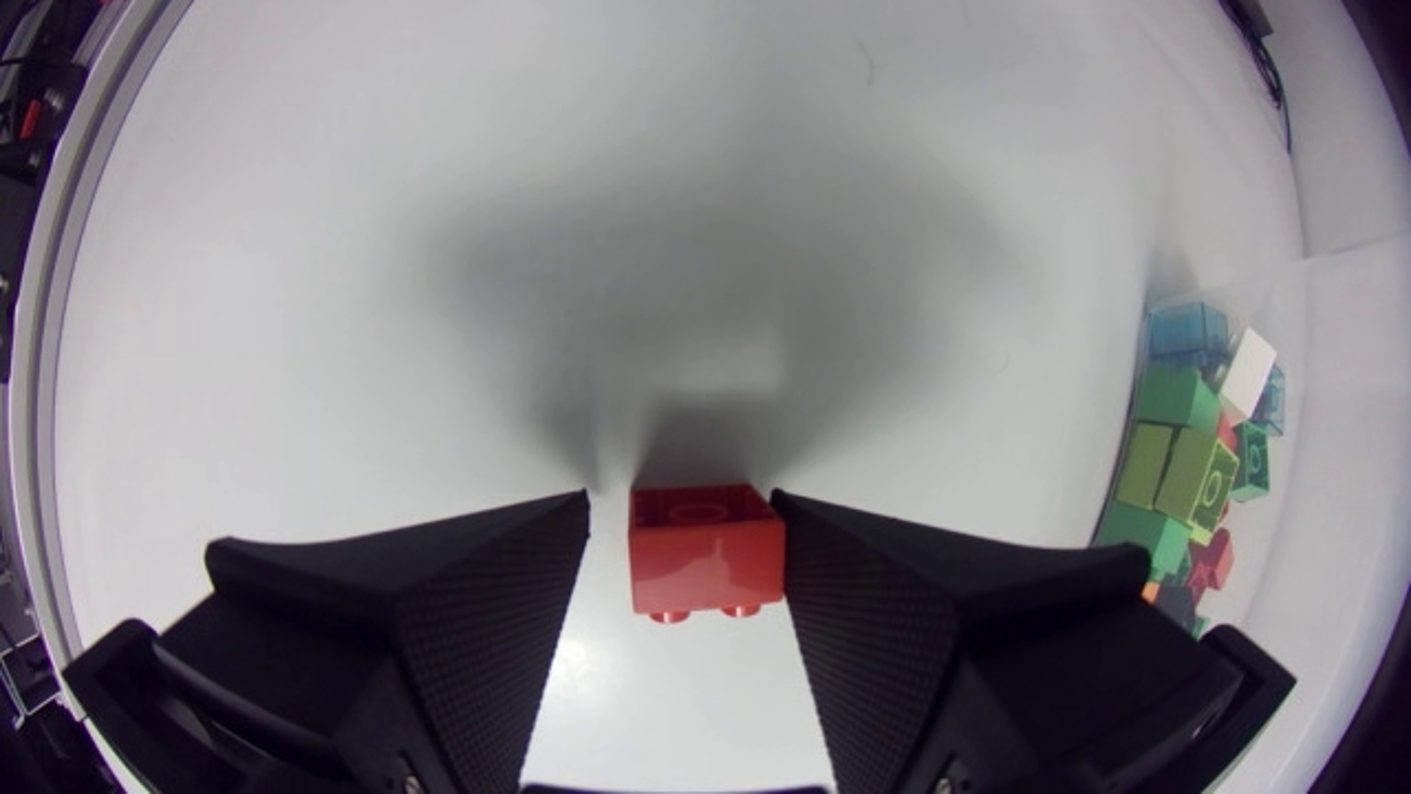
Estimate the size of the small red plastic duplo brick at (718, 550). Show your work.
Real size ≈ 3.4 cm
Edge pixels: (628, 555), (783, 548)
Apparent size = √((783 − 628)² + (555 − 548)²) = 155 px
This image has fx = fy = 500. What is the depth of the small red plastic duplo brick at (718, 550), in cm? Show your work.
Depth = focal length × real size ÷ apparent size = 500 × 3.4 ÷ 155 = 11.0 cm
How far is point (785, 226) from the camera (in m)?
0.13
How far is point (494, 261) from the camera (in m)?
0.12
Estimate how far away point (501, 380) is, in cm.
12.0
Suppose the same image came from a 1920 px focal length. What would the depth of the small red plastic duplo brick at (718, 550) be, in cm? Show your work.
Depth = focal length × real size ÷ apparent size = 1920 × 3.4 ÷ 155 = 42.1 cm
